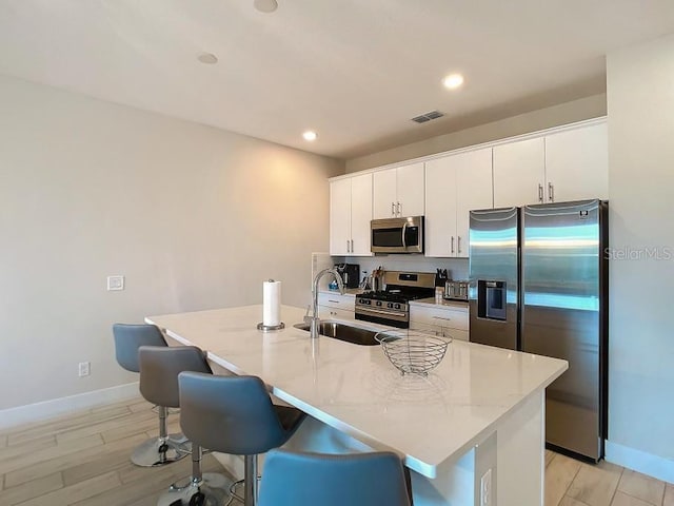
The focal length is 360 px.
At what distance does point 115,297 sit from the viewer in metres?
3.38

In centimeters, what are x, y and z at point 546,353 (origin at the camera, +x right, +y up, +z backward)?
(149, -72, -258)

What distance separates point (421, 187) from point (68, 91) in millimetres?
3413

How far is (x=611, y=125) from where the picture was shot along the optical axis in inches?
97.0

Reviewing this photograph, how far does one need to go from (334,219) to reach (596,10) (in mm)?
3453

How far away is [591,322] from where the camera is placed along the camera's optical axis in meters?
2.39

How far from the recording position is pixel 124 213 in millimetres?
3416

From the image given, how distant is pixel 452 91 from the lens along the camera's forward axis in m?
3.06

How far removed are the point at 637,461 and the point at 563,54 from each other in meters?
2.72

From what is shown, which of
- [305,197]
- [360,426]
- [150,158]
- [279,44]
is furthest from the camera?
[305,197]

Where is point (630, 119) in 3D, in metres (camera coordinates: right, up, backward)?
(1.93, 0.88, -2.38)

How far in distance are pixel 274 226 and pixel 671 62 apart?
3.75 meters

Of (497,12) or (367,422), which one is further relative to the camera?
(497,12)

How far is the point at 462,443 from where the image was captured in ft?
3.07

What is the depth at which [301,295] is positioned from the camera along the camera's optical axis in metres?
4.84

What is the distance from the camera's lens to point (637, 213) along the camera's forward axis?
7.68 feet

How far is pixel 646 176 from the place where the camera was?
2312mm

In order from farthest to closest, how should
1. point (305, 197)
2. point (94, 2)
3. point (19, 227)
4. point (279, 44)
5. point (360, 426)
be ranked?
point (305, 197) > point (19, 227) > point (279, 44) > point (94, 2) > point (360, 426)

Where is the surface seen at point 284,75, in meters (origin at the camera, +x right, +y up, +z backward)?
(-0.40, 1.37, -2.79)

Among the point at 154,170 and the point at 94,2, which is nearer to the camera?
the point at 94,2

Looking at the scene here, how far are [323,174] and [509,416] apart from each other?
4.35m

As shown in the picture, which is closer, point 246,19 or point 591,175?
point 246,19

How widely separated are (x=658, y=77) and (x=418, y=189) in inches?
82.2
